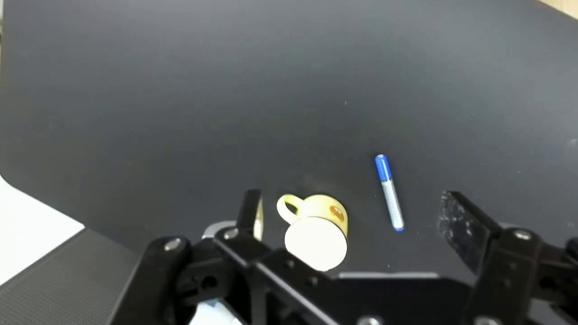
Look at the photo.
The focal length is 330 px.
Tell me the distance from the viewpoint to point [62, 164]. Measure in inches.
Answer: Point [62, 164] sits about 25 in away.
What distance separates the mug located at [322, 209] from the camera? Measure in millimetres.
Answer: 482 mm or so.
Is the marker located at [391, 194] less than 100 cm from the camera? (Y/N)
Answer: Y
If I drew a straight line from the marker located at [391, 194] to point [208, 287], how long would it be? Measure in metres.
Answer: Looks like 0.43 m.
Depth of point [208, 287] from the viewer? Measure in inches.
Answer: 5 in, roughly.
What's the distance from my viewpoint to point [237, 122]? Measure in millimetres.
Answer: Approximately 529 mm.
